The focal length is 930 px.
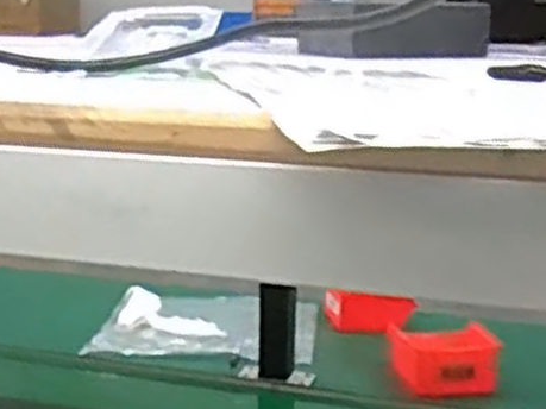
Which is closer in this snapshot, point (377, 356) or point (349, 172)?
point (349, 172)

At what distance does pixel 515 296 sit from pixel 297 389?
3.204 feet

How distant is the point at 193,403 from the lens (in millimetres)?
1264

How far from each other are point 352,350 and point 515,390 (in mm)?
296

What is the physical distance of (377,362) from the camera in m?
1.41

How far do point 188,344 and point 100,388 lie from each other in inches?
5.41

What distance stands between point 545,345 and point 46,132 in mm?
1308

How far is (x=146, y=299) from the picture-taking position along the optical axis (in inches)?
57.34

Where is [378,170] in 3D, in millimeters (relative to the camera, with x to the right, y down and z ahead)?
(32, -10, 285)

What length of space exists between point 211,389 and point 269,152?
100.6 centimetres

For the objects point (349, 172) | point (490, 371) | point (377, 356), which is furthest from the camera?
point (377, 356)

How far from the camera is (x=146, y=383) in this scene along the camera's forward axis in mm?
1299

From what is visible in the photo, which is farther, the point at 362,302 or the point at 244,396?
the point at 362,302

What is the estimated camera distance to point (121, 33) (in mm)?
616

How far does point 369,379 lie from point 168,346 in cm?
30.6

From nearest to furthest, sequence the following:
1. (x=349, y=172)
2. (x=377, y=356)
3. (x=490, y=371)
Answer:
1. (x=349, y=172)
2. (x=490, y=371)
3. (x=377, y=356)

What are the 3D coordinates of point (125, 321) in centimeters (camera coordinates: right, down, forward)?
(-22.7, 18.0, 143.1)

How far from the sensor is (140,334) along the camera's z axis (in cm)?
139.2

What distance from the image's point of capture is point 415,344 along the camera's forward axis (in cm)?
121.9

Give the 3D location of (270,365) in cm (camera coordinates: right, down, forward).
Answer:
(-0.3, 21.2, 122.9)

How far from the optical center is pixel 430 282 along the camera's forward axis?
11.61 inches

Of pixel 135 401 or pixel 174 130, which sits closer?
pixel 174 130

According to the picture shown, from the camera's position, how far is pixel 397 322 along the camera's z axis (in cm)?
142.9
